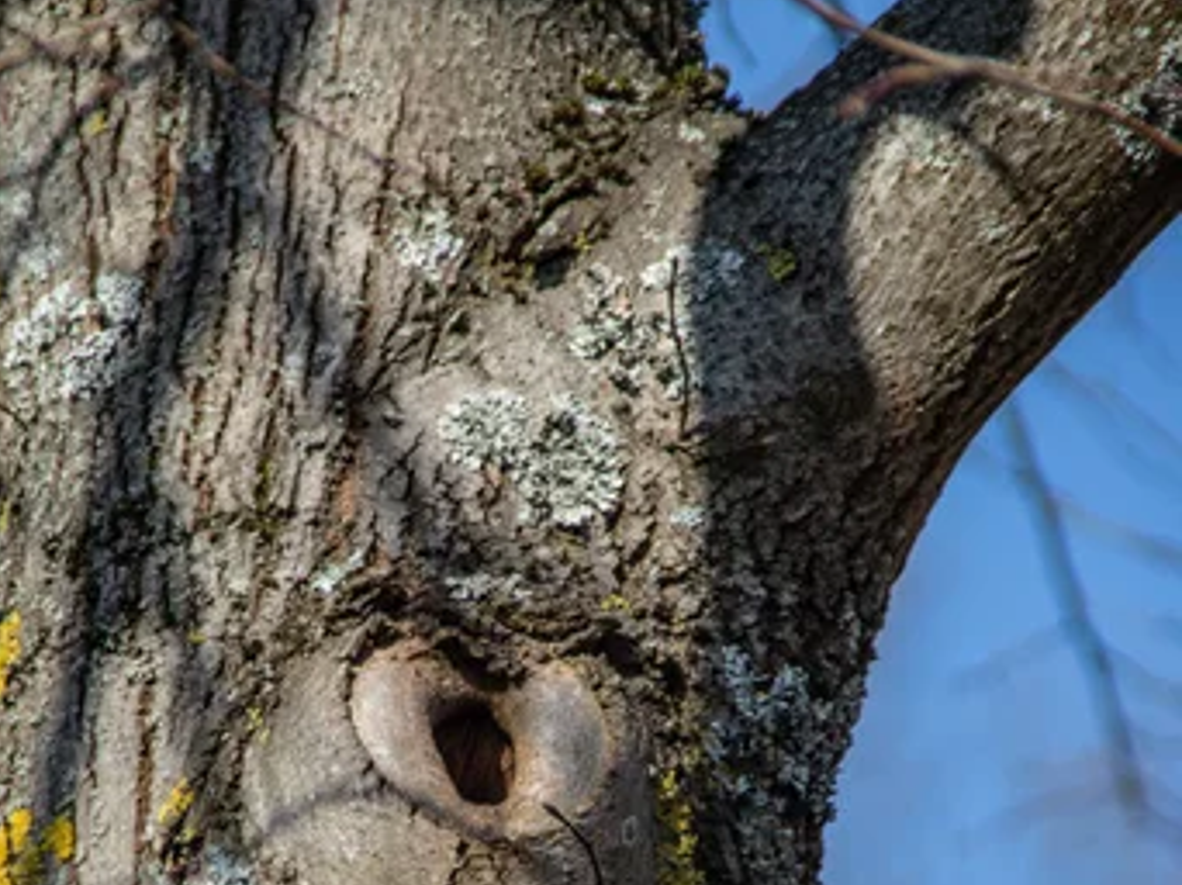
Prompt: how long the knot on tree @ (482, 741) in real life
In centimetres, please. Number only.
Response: 9.5

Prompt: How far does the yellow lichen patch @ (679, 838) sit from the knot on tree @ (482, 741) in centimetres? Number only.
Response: 8.2

